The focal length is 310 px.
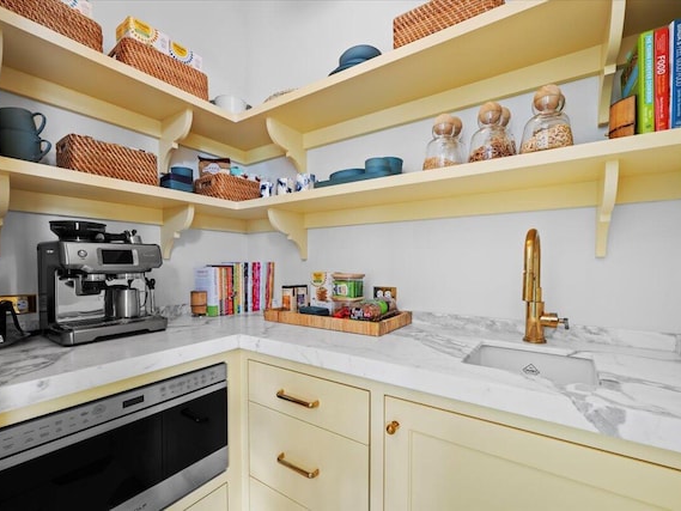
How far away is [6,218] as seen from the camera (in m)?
1.17

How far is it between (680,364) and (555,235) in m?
0.49

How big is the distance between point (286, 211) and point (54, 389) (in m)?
1.13

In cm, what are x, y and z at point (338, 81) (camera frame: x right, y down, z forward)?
(-1, -70, 124)

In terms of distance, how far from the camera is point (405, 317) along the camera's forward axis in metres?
1.33

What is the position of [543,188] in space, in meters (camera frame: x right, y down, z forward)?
(0.74, -0.24, 1.11)

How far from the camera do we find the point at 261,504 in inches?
44.4

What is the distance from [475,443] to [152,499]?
0.94 meters

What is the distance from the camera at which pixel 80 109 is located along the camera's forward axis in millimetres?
1331

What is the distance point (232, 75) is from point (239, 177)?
0.86m

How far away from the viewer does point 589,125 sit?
1.05 meters

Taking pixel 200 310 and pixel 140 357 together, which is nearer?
pixel 140 357

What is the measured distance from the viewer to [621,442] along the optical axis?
57 cm

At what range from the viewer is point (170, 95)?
4.39 feet

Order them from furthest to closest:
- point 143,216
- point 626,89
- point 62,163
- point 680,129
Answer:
point 143,216 > point 62,163 > point 626,89 > point 680,129

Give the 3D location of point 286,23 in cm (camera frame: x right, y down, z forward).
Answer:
(-33, -142, 190)

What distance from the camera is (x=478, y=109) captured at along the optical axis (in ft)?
4.11

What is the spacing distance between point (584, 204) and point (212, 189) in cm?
156

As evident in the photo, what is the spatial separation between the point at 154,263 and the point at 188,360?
0.45 meters

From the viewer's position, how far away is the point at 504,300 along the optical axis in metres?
1.18

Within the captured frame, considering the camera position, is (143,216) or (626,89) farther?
(143,216)

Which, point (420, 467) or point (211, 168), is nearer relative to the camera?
point (420, 467)

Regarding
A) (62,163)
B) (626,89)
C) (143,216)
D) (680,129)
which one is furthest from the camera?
(143,216)
